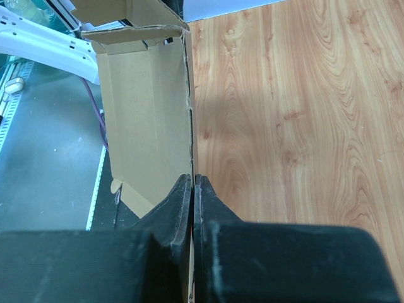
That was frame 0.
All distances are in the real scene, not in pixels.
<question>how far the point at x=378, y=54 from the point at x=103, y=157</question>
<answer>I'd say 59.9 cm.</answer>
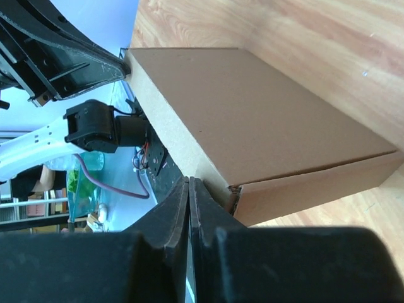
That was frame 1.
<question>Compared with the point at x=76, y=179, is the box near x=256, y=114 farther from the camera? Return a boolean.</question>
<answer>False</answer>
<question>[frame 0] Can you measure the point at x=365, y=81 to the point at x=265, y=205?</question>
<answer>Roughly 29.9 cm in a straight line.</answer>
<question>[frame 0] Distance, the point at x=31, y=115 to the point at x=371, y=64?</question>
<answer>The distance is about 83.1 cm.</answer>
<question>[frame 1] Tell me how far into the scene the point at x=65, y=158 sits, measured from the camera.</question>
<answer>I'd say 82.1 cm.</answer>
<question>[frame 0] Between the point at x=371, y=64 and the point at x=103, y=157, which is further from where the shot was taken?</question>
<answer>My answer is the point at x=103, y=157.</answer>
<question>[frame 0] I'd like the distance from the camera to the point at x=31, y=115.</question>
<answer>Maybe 73.8 cm.</answer>
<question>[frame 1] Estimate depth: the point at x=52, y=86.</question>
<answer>Roughly 26.1 cm from the viewpoint.</answer>
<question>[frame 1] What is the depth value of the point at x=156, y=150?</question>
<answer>Looks like 51.3 cm.</answer>
